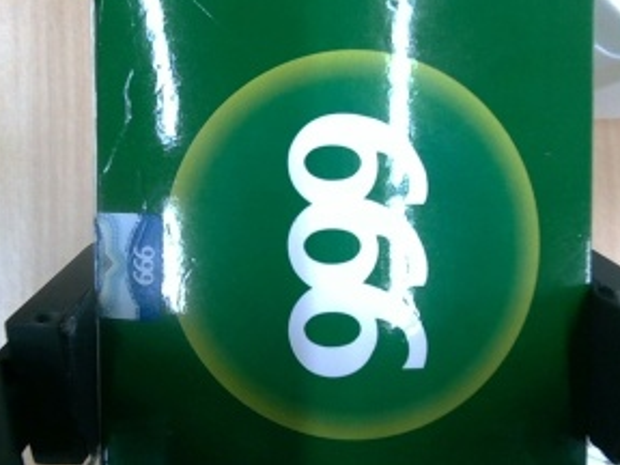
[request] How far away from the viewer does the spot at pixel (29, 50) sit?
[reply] 0.206 m
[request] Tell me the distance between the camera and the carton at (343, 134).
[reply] 0.061 m
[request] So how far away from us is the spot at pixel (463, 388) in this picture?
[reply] 0.063 m
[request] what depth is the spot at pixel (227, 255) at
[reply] 0.061 m
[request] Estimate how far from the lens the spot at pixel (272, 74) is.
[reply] 0.060 m
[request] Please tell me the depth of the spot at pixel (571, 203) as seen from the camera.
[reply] 0.063 m
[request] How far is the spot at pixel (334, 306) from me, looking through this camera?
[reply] 0.061 m
